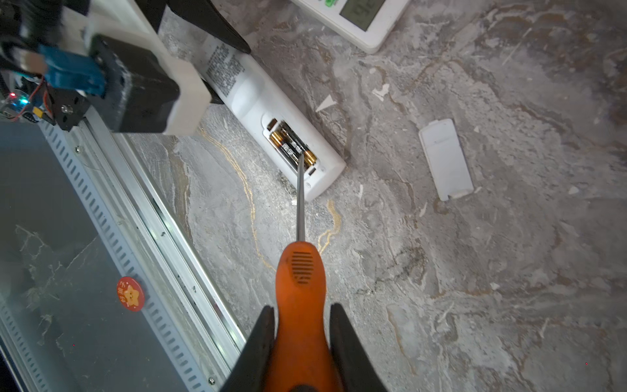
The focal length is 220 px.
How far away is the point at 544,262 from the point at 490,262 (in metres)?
0.035

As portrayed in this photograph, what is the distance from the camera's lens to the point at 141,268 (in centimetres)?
30.3

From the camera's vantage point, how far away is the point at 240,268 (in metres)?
0.256

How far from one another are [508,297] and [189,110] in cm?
27.2

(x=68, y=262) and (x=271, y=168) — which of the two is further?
(x=68, y=262)

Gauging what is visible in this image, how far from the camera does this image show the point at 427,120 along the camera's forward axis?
182 mm

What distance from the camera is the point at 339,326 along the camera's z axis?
0.077 metres

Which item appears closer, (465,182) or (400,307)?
(465,182)

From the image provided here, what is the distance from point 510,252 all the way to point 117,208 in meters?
0.443

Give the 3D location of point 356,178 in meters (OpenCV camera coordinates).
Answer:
(0.053, -0.013, 0.205)

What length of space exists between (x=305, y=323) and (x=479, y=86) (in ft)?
0.673

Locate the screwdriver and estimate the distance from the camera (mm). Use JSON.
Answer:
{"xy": [300, 271], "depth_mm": 89}

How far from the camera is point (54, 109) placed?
1.007 feet

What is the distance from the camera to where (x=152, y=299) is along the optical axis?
0.994 ft

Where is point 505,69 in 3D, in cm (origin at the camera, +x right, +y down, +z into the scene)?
(15.4, -8.7, 16.4)

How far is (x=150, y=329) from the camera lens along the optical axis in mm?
311

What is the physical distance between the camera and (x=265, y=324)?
0.079 m

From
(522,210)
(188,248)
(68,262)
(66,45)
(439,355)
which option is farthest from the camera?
(68,262)
